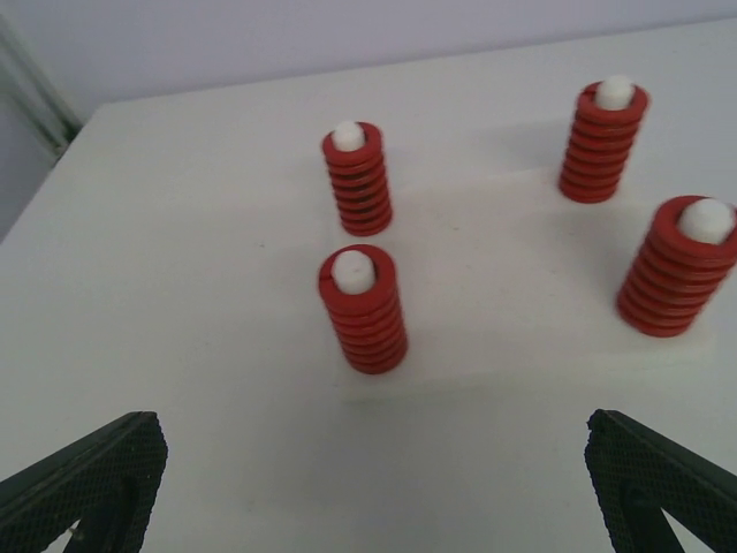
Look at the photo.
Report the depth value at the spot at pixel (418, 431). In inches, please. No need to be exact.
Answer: Roughly 7 in.
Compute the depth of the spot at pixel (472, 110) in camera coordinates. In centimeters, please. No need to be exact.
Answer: Roughly 32 cm.
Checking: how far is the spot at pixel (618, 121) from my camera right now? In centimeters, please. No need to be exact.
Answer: Roughly 20 cm.
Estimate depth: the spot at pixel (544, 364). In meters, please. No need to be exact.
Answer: Roughly 0.19 m.
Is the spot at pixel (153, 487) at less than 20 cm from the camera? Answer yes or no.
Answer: Yes.
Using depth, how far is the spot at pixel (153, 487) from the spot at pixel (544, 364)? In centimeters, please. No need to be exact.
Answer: Roughly 15 cm.
